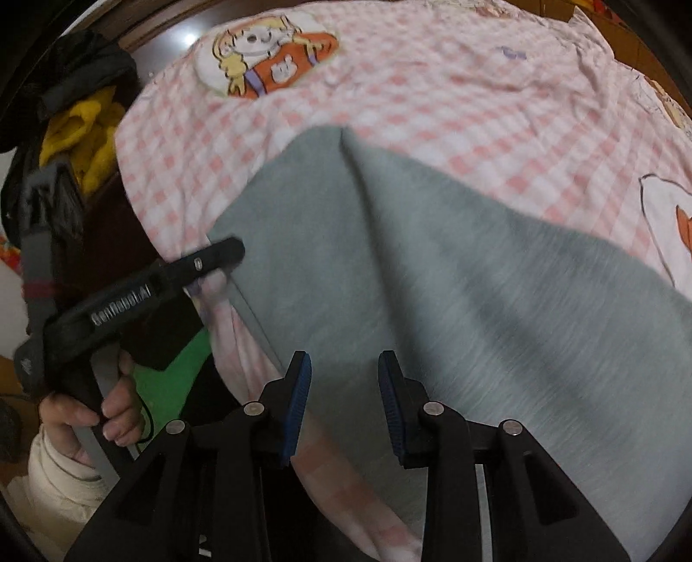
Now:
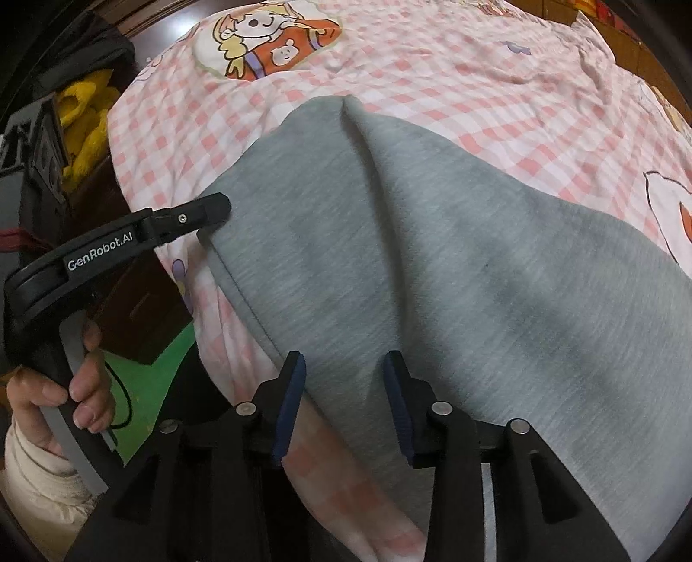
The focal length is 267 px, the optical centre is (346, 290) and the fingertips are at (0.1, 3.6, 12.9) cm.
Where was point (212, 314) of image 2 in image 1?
[227, 330]
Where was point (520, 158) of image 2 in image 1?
[509, 176]
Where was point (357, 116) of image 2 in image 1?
[353, 148]
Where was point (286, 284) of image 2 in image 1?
[289, 302]
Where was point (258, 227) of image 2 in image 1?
[264, 249]
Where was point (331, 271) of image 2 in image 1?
[328, 289]
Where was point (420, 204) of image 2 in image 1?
[408, 230]
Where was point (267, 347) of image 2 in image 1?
[273, 359]
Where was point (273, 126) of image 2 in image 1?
[275, 153]
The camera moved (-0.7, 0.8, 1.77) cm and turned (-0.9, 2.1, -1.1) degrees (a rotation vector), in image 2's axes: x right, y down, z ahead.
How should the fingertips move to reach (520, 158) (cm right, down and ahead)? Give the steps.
Match in image 1: (509, 176)
Lens distortion: too large to triangulate
Estimated depth: about 14.2 cm
Right of the camera: about 12.3 cm
Down from the camera: about -9.3 cm
Offset = (right, down, depth) - fingertips = (12.3, -9.3, 14.2) - (0.1, 3.6, 12.9) = (12.2, -12.9, 1.3) cm
Would closing now pinch that exact spot? no
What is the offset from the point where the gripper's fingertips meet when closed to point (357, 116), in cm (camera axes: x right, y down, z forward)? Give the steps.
Match in image 1: (353, 148)
Lens distortion: too large to triangulate
Estimated depth: about 14.5 cm
Right of the camera: about 0.7 cm
Down from the camera: about -11.2 cm
Offset = (right, down, depth) - fingertips = (0.7, -11.2, 14.5) - (0.1, 3.6, 12.9) = (0.6, -14.8, 1.6) cm
Would closing now pinch that exact spot? no
